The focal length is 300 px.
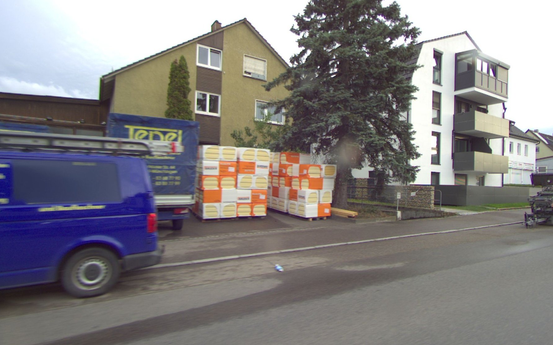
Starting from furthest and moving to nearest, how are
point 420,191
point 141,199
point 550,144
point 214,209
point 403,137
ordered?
point 550,144 → point 420,191 → point 403,137 → point 214,209 → point 141,199

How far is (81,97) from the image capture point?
1880 cm

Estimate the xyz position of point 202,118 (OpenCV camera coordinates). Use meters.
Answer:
(-4.29, -3.03, 17.80)

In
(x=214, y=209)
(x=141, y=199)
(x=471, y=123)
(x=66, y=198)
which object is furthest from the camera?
(x=471, y=123)

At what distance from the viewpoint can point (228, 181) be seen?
1080 centimetres

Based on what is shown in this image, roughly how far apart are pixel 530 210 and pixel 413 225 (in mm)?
6076

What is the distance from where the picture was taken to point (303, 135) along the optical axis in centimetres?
1202

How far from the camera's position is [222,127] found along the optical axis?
18.4 metres

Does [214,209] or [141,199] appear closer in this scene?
[141,199]

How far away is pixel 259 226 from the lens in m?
9.52

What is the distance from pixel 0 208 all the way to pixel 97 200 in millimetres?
1000

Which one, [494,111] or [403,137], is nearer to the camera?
[403,137]

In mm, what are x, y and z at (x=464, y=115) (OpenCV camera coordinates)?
(13744, -4028, 22198)

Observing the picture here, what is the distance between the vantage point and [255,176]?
37.1 ft

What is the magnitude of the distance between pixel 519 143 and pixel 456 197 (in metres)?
30.6

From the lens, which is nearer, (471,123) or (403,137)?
(403,137)

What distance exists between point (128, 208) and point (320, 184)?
27.2ft

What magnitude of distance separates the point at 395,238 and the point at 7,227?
8.04 metres

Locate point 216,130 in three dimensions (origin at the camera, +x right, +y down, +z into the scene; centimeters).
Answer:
(-358, -242, 1824)

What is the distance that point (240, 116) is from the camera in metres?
19.1

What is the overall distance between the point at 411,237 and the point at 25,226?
8.28 m

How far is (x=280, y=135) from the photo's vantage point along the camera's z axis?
13.5 m

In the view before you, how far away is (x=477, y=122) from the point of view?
22.2 metres
